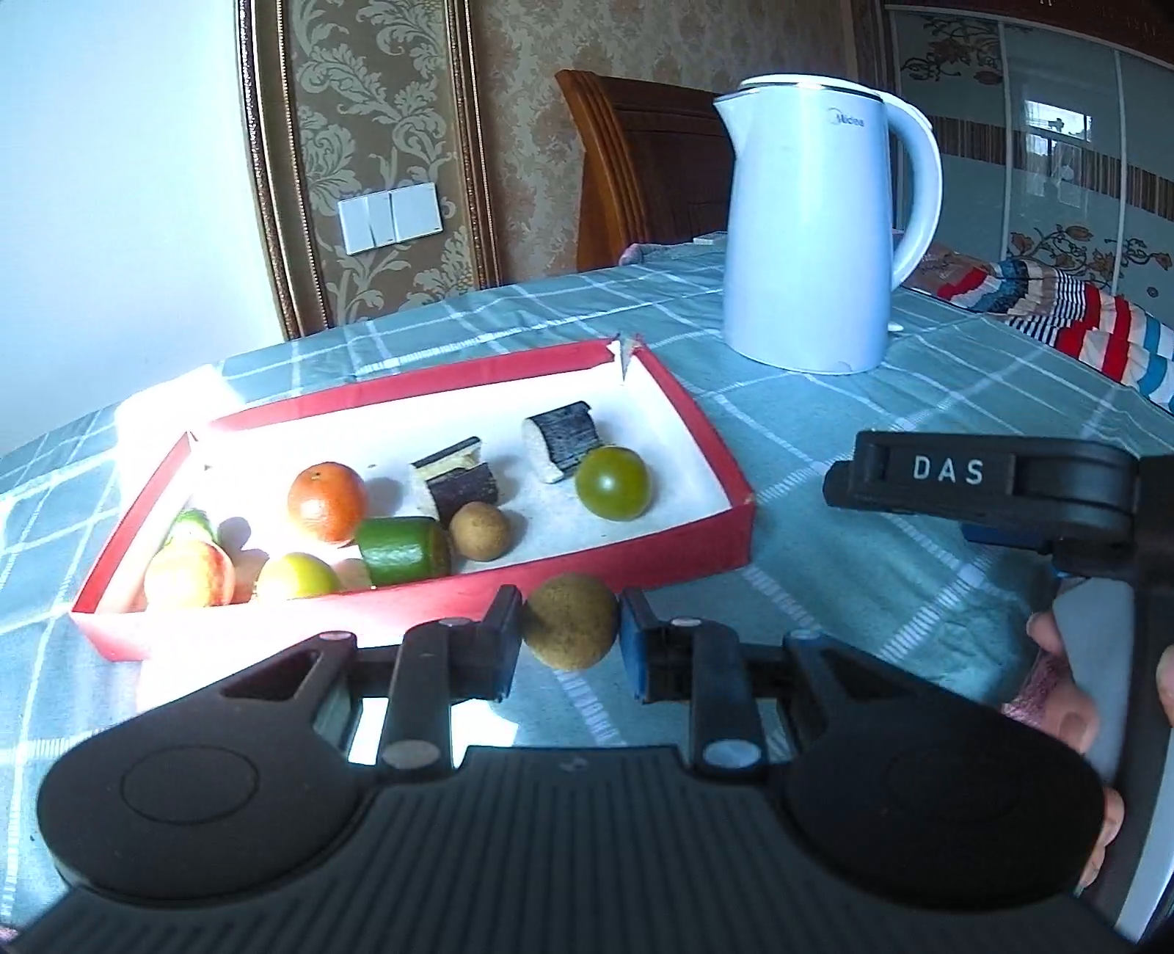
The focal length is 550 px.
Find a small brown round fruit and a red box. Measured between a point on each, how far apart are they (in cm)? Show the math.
Small brown round fruit: at (571, 620), depth ≈ 13.4 cm
Red box: at (455, 592), depth ≈ 18.9 cm
Offset across the image ≈ 4.2 cm
Depth offset = 18.9 - 13.4 = 5.5 cm
Straight-line distance = √(offset across the image² + depth offset²) = √(4.2² + 5.5²) = 6.9 cm
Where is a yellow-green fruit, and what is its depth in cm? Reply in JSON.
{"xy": [298, 577], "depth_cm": 19.2}
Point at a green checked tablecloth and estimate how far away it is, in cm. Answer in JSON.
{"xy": [843, 556], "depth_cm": 22.3}
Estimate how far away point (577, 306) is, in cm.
56.4
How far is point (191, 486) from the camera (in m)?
0.30
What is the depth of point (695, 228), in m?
1.17
